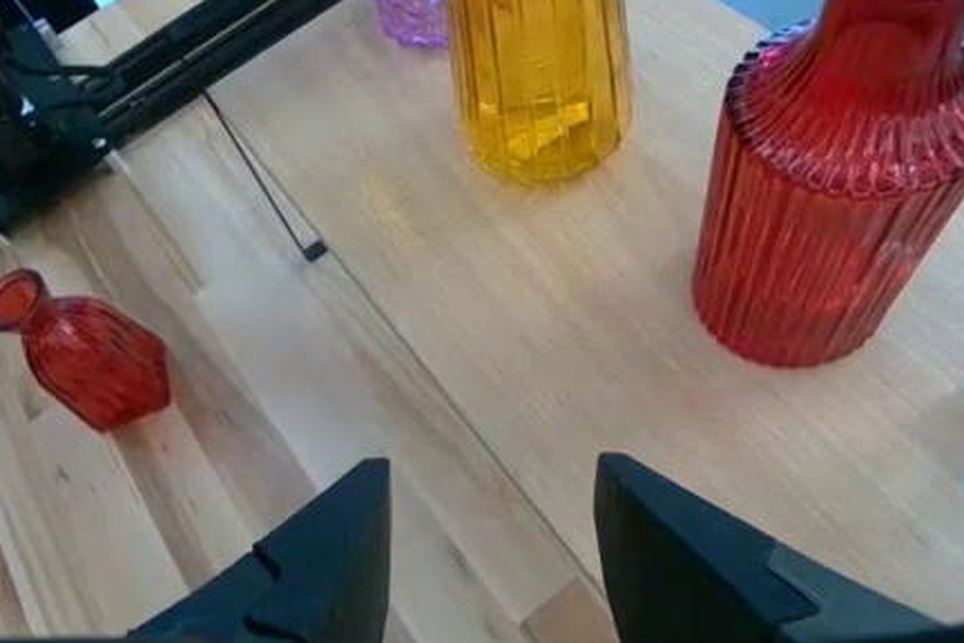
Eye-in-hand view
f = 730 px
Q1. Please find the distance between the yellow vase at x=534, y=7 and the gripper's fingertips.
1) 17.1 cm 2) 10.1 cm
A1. 1

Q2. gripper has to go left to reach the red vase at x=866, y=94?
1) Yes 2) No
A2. 2

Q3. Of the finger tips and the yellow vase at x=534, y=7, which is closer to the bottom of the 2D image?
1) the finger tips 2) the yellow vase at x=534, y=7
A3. 1

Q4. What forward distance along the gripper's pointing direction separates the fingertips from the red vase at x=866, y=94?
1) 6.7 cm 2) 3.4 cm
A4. 1

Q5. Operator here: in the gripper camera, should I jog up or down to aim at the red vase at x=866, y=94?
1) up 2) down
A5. 1

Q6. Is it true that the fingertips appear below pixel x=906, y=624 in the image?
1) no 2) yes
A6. 1

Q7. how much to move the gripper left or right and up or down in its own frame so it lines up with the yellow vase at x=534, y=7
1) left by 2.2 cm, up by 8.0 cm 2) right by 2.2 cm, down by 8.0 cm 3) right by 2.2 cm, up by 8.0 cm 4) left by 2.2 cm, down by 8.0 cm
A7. 3

